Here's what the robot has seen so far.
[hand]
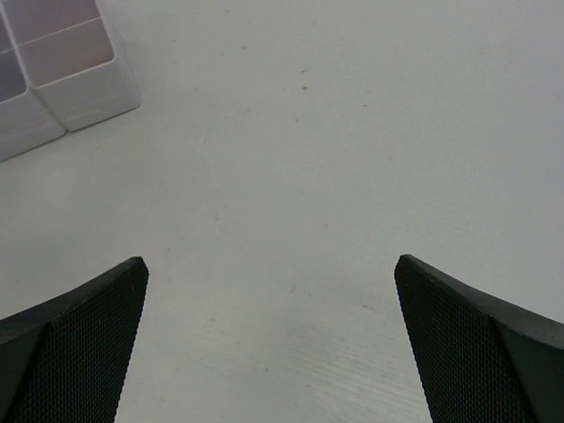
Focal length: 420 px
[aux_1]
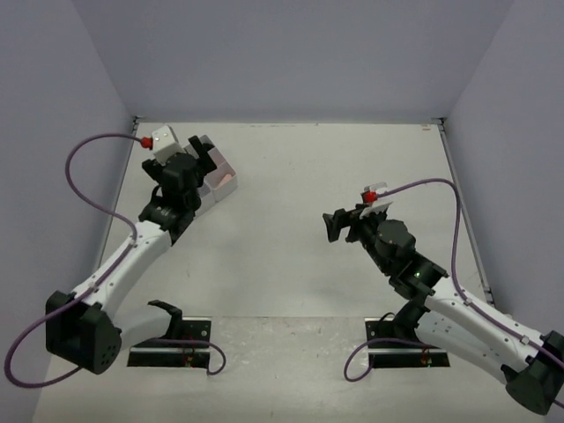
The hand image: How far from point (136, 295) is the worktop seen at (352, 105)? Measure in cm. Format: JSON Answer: {"answer_cm": 36}
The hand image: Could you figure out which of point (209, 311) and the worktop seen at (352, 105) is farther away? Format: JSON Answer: {"answer": "worktop seen at (352, 105)"}
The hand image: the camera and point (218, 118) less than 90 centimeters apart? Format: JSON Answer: {"answer": true}
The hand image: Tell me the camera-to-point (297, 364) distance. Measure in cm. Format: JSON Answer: {"answer_cm": 33}
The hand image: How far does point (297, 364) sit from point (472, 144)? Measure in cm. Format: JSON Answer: {"answer_cm": 26}
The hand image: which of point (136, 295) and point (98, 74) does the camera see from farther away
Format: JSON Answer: {"answer": "point (98, 74)"}
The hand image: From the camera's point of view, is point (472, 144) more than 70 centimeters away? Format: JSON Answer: {"answer": false}
